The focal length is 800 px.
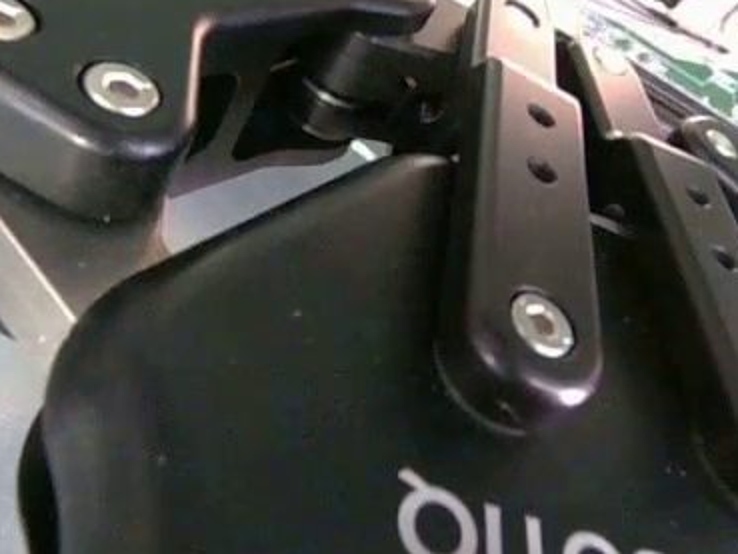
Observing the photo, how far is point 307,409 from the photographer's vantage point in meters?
0.057

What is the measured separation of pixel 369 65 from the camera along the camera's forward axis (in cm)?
10.3

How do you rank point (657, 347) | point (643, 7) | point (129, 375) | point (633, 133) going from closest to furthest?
point (129, 375), point (657, 347), point (633, 133), point (643, 7)

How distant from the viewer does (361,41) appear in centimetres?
10.0

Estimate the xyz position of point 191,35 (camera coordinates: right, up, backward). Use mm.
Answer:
(-18, 24, -80)

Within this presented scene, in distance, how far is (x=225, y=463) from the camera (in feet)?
0.171

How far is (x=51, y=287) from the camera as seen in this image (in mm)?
68

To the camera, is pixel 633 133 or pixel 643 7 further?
pixel 643 7

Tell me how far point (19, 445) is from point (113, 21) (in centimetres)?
6.2

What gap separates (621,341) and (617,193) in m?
0.026

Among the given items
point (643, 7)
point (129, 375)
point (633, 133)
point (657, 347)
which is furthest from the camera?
point (643, 7)

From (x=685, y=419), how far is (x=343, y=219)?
0.036m

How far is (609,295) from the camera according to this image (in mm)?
79

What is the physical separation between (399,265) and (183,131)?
0.074 ft

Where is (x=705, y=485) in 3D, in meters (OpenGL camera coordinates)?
(0.028, -0.017, -0.066)

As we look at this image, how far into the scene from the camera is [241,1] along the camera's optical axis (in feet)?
0.284

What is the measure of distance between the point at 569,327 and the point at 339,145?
0.053 metres

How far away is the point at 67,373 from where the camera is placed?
0.057 m

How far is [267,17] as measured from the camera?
0.089 m

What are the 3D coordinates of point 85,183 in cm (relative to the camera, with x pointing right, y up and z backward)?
(-2.4, 0.8, -7.0)

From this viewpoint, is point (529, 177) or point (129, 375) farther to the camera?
point (529, 177)

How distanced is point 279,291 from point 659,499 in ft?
0.113

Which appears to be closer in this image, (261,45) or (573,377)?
(573,377)
